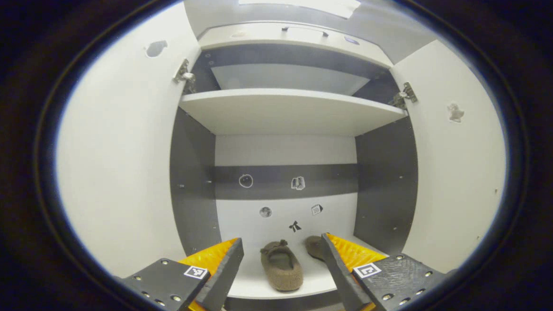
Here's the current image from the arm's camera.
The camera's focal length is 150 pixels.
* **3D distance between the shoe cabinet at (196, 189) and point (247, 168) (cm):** 19.5
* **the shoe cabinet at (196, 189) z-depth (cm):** 31.2
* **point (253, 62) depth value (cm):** 33.5
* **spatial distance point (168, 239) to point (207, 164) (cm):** 27.8
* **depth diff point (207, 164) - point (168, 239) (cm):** 25.4
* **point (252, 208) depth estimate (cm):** 45.4
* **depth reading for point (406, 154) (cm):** 28.3
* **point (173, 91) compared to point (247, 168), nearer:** point (173, 91)
